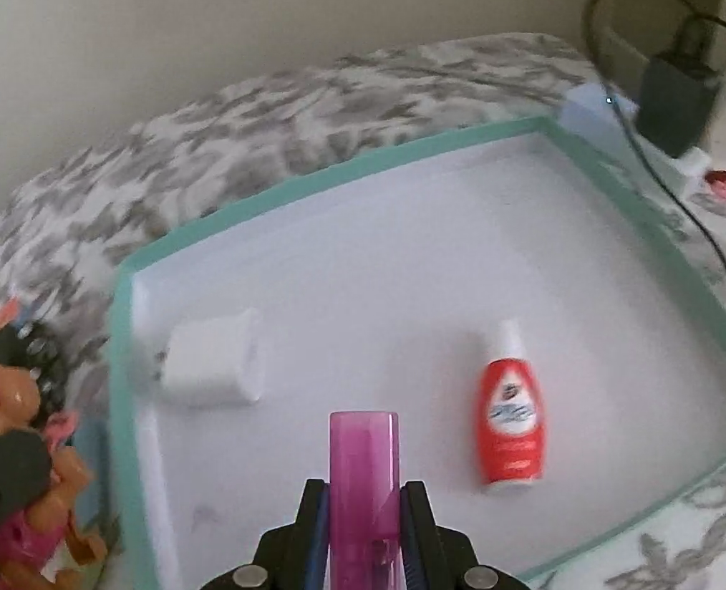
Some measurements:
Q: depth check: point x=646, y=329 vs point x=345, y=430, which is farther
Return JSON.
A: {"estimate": "point x=646, y=329"}
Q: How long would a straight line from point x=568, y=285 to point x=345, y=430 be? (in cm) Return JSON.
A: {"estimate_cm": 15.8}
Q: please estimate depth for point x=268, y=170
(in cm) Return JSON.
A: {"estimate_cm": 31.2}
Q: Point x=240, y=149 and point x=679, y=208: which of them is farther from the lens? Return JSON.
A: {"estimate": "point x=240, y=149"}
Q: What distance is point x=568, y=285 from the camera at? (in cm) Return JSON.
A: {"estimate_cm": 21.7}
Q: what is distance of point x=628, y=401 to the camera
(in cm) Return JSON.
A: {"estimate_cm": 17.5}
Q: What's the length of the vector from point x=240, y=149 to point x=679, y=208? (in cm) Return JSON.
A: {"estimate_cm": 33.5}
